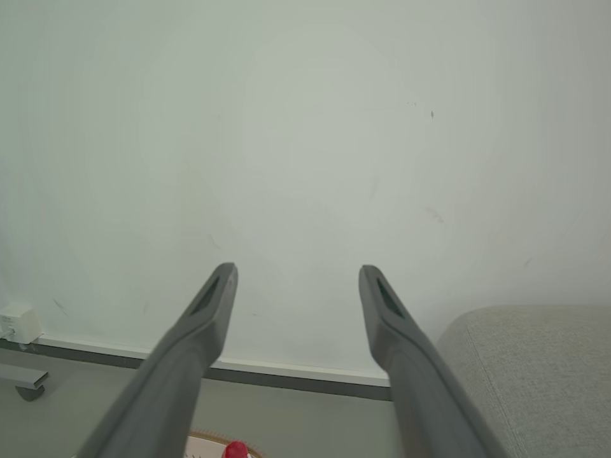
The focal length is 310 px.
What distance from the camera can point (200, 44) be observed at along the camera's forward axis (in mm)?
534

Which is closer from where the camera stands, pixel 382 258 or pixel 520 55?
pixel 520 55

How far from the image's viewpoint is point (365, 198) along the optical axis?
0.558m

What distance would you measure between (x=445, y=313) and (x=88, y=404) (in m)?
0.841

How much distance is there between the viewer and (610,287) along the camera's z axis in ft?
1.708

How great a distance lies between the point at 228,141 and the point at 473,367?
519 millimetres

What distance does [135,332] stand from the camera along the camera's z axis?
764mm

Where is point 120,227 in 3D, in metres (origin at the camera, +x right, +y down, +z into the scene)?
(-0.409, -0.004, 0.674)

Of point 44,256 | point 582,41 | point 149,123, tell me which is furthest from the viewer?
point 44,256

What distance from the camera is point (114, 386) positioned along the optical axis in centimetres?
73.2

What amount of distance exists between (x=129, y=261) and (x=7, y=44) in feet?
1.614

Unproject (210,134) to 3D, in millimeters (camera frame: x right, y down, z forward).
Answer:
(-174, -172, 576)

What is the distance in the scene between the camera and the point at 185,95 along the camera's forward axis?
56.4cm

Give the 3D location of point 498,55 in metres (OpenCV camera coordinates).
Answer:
(0.278, -0.251, 0.458)

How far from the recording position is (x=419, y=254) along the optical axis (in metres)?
0.569

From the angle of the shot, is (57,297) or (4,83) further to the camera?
(57,297)

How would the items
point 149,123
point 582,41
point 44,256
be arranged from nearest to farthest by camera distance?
point 582,41
point 149,123
point 44,256

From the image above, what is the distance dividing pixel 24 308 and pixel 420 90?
3.560ft

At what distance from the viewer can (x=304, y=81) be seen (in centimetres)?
52.0

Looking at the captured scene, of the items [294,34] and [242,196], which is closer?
[294,34]

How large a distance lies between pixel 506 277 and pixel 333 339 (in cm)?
35.8

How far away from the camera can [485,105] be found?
1.577 ft

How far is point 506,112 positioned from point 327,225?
33.3cm
